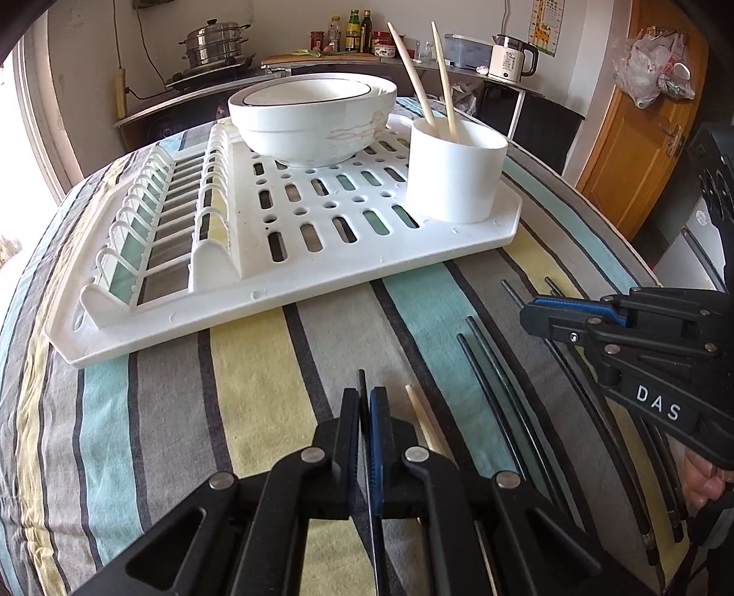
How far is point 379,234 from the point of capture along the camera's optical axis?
190 millimetres

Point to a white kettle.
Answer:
(511, 59)

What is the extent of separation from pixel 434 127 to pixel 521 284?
128 mm

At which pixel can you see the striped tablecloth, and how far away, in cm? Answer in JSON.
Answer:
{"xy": [252, 374], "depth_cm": 13.4}

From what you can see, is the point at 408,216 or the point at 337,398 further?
the point at 408,216

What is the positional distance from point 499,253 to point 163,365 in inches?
9.07

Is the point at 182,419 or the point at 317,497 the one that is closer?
the point at 317,497

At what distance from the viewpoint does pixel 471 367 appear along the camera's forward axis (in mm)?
143

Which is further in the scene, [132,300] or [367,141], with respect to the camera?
[367,141]

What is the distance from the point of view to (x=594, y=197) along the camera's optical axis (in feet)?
4.67

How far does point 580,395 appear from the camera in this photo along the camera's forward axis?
0.13 metres

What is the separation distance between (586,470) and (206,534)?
0.17m

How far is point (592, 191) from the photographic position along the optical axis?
1459mm

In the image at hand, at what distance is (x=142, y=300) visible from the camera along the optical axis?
0.15 meters

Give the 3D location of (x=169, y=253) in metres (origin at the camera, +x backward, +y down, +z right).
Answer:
(-0.177, -0.035, -0.142)

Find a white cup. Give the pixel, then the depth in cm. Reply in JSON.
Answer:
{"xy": [456, 178], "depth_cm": 17.0}

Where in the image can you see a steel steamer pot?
(216,42)

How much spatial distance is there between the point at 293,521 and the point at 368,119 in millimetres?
247

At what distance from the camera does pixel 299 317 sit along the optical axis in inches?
6.14

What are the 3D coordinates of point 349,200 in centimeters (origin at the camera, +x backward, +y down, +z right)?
(-21.7, -7.5, -1.3)

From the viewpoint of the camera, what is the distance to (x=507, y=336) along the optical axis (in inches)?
6.12
